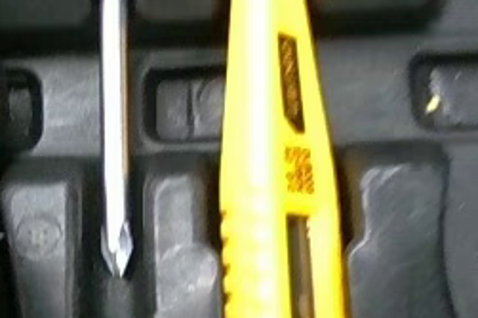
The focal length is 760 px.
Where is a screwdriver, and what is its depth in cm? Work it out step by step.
Pixel: (284, 298)
Endpoints: (222, 200), (336, 194)
Size in the image = sqrt((336 - 222)^2 + (200 - 194)^2) = 114 px
Actual size ≈ 1.7 cm
Distance = focal length * actual size / size in the image = 760 * 1.7 / 114 = 11.3 cm
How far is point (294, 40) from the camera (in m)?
0.114
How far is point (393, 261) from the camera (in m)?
0.111
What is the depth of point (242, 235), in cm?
10.7
